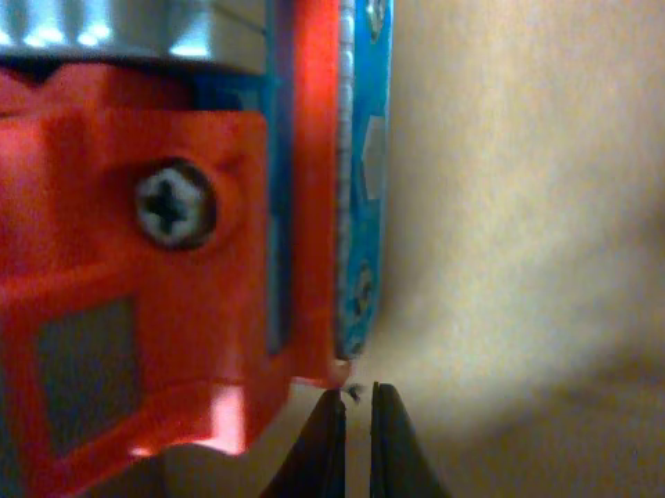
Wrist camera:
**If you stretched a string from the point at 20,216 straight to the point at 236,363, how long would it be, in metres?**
0.036

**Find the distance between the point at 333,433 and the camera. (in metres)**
0.073

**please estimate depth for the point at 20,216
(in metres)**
0.056

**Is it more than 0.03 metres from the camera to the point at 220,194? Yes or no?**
Yes.

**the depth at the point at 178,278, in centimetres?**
6.8

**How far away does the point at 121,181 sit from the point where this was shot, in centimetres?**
6.2

